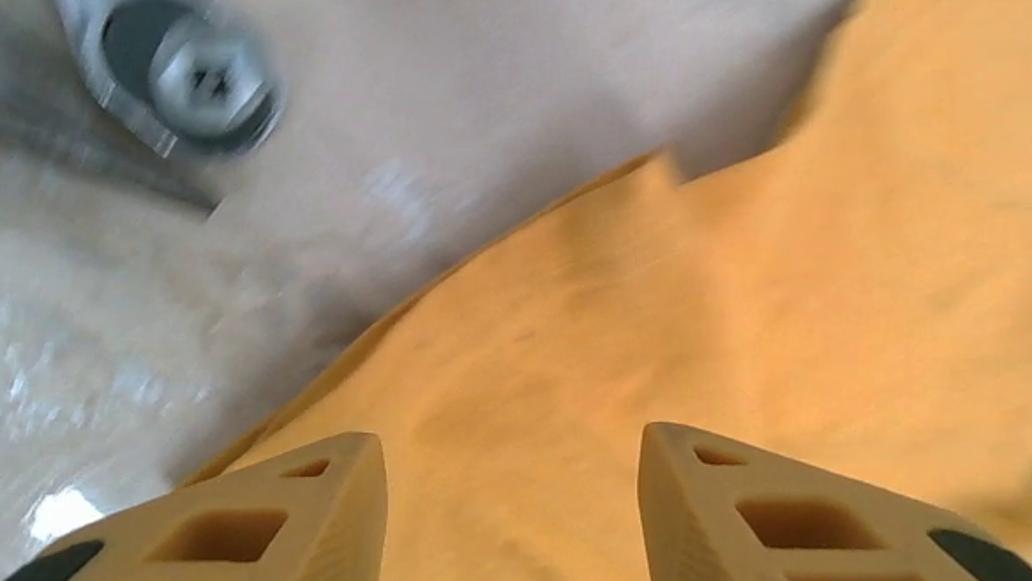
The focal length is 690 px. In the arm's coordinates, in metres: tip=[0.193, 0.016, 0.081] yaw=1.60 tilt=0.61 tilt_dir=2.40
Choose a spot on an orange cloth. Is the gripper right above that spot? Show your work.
Orange cloth: at (847, 301)
Spot straight below the gripper: (377, 353)
Offset right in the image ≈ 0.151 m
Offset up in the image ≈ 0.002 m
Image right, in the arm's axes = (cos(yaw), sin(yaw)) = (cos(1.60), sin(1.60)) = (-0.029, 1.000)
Image up, in the arm's axes = (-sin(yaw), cos(yaw)) = (-1.000, -0.029)
Move = offset right × image right + offset up × image up = 0.151 × (-0.029, 1.000) + 0.002 × (-1.000, -0.029) = (-0.006, 0.151) m
Target = tip + move = (0.193, 0.016) + (-0.006, 0.151) = (0.187, 0.167) m
Length of the move = √((-0.006)² + 0.151²) = 0.151 m
Lined up (within 0.02 m)? 0.151 ≥ 0.02, so no
